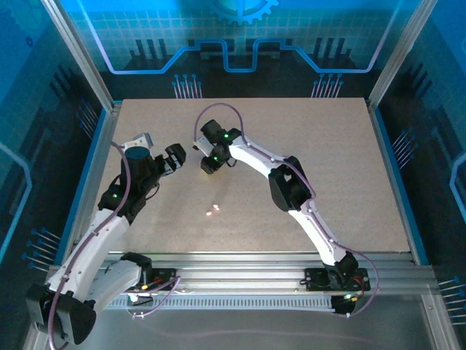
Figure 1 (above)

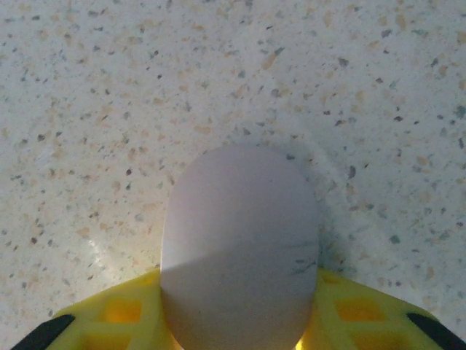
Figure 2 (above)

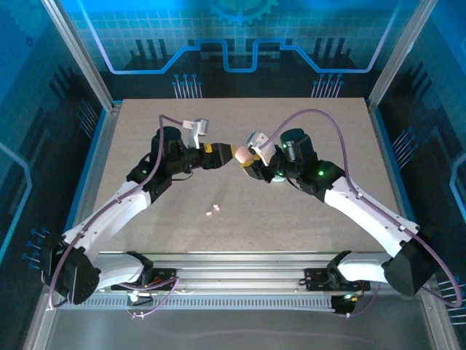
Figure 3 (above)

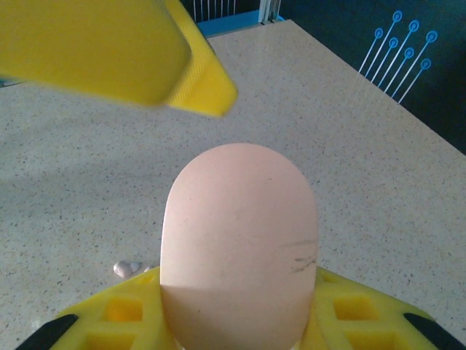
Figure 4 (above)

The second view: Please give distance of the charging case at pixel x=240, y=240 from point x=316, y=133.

4.6 centimeters.

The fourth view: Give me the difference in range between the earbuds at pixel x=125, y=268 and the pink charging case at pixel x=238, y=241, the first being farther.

26.2 centimeters.

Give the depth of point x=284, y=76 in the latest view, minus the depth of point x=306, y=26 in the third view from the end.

48.9 centimeters.

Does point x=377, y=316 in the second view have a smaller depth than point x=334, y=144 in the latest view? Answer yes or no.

Yes.

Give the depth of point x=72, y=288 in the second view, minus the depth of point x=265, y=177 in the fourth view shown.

3.4 centimeters.

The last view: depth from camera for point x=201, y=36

12.9 centimeters.

